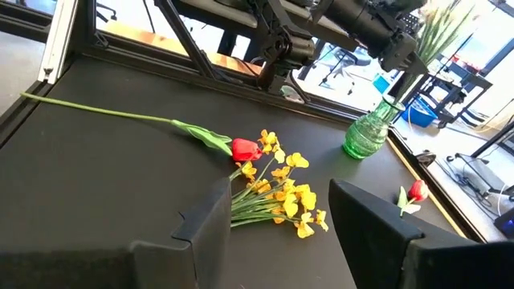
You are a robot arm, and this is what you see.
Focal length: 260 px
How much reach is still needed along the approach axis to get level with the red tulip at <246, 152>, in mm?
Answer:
Around 253 millimetres to go.
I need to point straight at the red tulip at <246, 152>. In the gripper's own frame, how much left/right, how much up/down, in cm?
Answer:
It's 3.3 centimetres to the left and 8.8 centimetres down in the gripper's frame.
